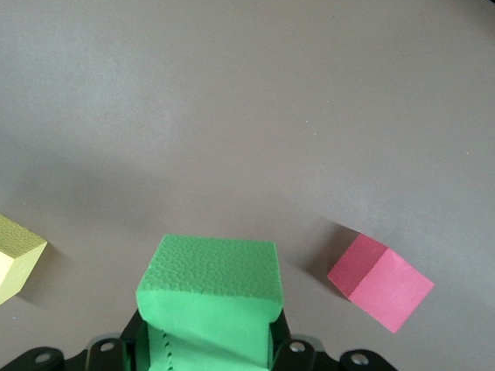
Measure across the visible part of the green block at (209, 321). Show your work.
Real size ≈ 5.1 cm
Edges: (147, 321), (273, 321)
Size in the image = 273 - 147 = 126 px
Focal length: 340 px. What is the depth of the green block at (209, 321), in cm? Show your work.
Depth = focal length · real size / size in the image = 340 · 5.1 / 126 = 13.8 cm
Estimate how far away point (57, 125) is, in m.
0.327
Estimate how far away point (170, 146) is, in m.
0.336
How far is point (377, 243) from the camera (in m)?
0.318
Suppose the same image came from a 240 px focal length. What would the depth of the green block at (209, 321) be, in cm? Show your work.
Depth = focal length · real size / size in the image = 240 · 5.1 / 126 = 9.7 cm
